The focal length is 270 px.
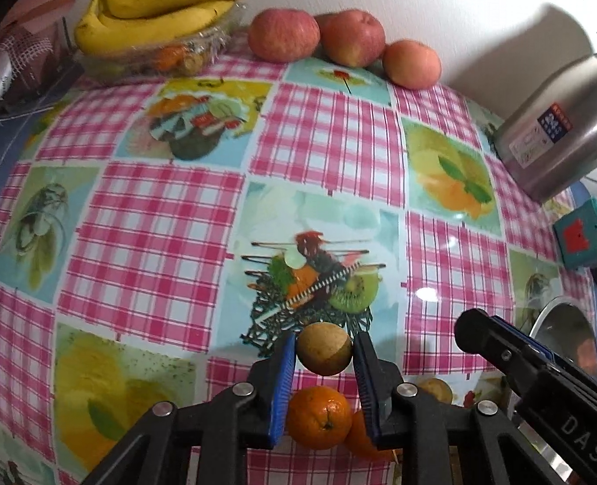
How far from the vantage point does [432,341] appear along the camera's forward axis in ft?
0.536

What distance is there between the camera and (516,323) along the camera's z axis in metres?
0.180

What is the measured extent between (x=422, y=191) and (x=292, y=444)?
21.5 cm

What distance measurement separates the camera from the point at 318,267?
0.565 feet

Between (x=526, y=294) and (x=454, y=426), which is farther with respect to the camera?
(x=526, y=294)

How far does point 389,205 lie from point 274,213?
8.8cm

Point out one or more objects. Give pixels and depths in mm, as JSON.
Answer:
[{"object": "tan fruit", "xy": [324, 348], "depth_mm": 107}, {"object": "counter", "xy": [317, 134], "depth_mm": 214}]

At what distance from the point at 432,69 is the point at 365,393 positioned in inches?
13.03

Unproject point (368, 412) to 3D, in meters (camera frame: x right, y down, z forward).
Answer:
(0.021, 0.052, 0.069)

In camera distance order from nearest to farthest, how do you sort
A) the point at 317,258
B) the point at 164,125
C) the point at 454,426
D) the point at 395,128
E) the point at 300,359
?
the point at 454,426 → the point at 300,359 → the point at 317,258 → the point at 164,125 → the point at 395,128

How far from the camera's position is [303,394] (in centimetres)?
12.1

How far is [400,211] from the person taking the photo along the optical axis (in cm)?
19.9

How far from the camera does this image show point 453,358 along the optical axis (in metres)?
0.160

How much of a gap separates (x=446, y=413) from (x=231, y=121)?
0.235m

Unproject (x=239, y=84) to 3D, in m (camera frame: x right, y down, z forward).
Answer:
(-0.061, -0.156, 0.230)

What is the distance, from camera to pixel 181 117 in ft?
0.662

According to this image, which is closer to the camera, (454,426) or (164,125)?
(454,426)

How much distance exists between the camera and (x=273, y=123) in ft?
0.694
